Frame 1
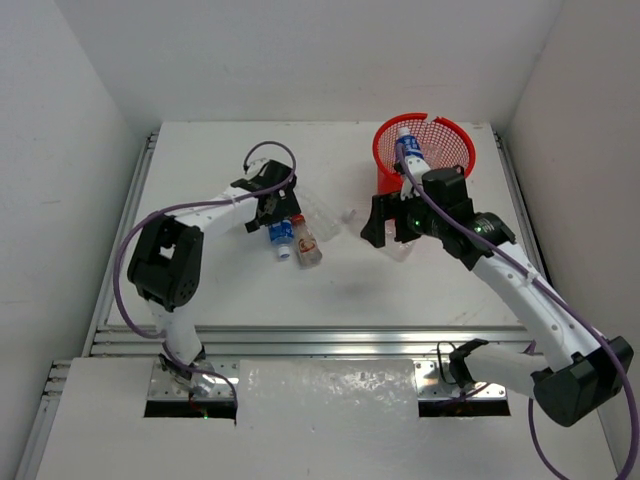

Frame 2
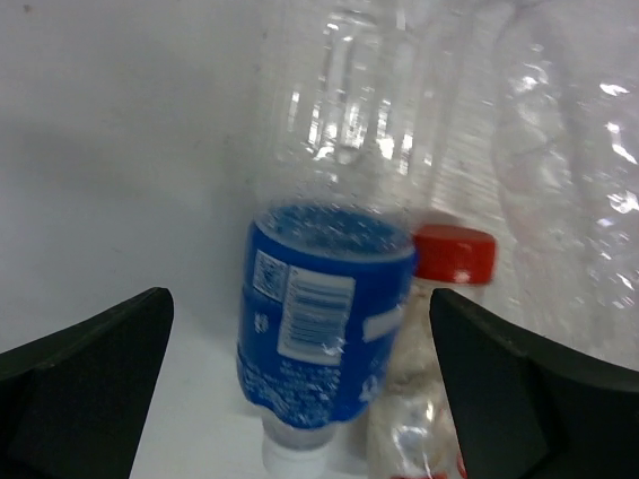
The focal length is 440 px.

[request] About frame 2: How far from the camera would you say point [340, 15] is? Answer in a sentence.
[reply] The estimated depth of point [340, 15] from the camera is 17.5 cm.
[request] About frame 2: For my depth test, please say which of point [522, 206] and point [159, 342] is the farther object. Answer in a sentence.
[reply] Of point [522, 206] and point [159, 342], the one with the larger depth is point [522, 206].
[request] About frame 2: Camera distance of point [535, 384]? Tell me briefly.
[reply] Measured from the camera, point [535, 384] is 7.7 cm away.
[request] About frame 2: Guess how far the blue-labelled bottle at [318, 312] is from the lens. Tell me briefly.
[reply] The blue-labelled bottle at [318, 312] sits 14.3 cm from the camera.
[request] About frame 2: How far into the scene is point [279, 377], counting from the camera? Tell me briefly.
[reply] The camera is separated from point [279, 377] by 15.4 cm.
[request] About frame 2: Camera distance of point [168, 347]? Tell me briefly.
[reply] From the lens, point [168, 347] is about 20.5 cm away.
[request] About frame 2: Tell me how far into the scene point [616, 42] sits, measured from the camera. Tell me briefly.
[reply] The camera's distance to point [616, 42] comes out to 18.9 cm.
